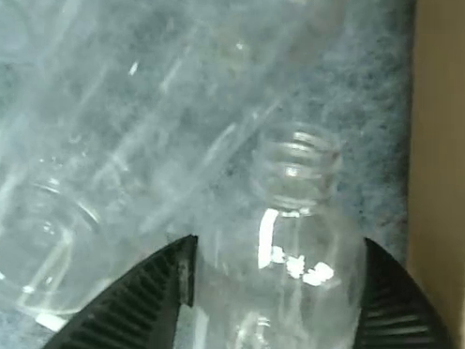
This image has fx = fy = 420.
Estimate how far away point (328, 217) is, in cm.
11.4
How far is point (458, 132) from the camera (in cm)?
7.9
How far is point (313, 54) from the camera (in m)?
0.103
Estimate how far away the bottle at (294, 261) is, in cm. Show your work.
True size ≈ 4.3 cm
Endpoints: (198, 256), (365, 265)
Apparent size = √((365 − 198)² + (265 − 256)²) = 167 px
Distance = focal length × true size ÷ apparent size = 420 × 4.3 ÷ 167 = 10.8 cm
